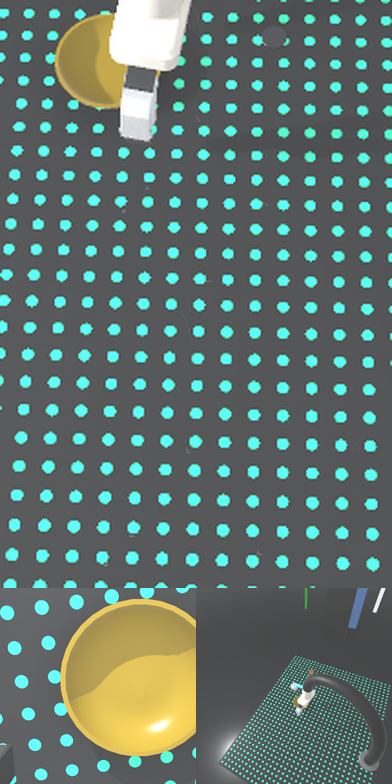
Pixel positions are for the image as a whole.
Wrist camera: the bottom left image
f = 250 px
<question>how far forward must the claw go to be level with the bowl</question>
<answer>Approximately 0.034 metres</answer>
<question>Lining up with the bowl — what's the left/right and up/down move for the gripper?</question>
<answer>Right: 0.021 metres and up: 0.041 metres</answer>
